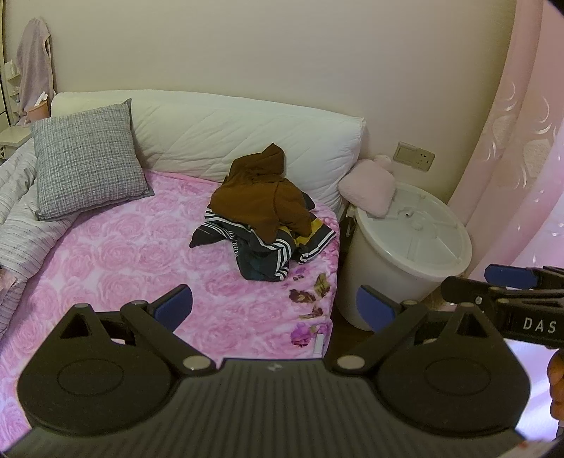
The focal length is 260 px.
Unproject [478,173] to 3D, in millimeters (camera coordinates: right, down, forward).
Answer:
(734, -193, 718)

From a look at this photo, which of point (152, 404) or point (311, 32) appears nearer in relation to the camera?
point (152, 404)

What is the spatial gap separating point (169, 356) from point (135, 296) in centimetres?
60.6

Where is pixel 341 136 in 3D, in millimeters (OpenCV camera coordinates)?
(224, -293, 794)

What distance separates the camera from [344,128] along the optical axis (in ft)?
2.601

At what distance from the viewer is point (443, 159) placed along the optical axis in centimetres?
89.8

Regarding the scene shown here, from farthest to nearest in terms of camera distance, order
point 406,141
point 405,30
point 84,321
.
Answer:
point 406,141
point 405,30
point 84,321

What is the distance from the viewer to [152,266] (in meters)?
0.645

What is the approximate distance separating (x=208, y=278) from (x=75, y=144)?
0.605 meters

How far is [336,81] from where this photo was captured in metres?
0.798

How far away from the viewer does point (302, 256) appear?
67.2 cm

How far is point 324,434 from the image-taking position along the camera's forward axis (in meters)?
0.041

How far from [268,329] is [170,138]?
716 millimetres

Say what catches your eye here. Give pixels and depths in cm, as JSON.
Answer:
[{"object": "grey pillow", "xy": [88, 158], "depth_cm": 67.0}, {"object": "bed", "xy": [105, 254], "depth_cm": 64.8}]

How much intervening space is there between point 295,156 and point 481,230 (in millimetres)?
705

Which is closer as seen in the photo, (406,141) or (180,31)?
(180,31)

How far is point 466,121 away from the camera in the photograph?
766 mm

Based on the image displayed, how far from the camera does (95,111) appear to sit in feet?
2.298
